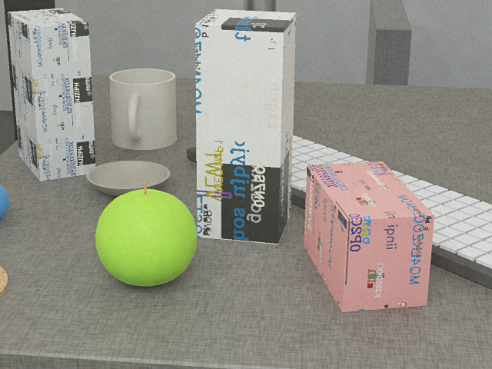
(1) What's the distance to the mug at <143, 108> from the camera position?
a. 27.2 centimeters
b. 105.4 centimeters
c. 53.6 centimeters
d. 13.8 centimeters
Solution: b. 105.4 centimeters
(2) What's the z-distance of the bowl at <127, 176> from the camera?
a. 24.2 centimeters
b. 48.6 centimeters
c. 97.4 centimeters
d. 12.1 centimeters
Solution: c. 97.4 centimeters
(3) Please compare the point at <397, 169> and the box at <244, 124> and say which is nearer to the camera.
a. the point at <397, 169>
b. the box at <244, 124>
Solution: b. the box at <244, 124>
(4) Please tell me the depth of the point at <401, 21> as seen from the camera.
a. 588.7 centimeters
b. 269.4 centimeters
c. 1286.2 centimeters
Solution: b. 269.4 centimeters
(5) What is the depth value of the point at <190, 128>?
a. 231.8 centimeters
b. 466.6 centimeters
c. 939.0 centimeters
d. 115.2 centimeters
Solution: d. 115.2 centimeters
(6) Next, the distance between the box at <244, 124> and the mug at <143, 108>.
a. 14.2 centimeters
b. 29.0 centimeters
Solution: b. 29.0 centimeters
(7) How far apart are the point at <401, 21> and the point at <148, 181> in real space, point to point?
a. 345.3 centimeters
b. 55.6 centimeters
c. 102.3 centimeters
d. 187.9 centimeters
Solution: d. 187.9 centimeters
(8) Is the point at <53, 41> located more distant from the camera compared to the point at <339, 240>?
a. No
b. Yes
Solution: b. Yes
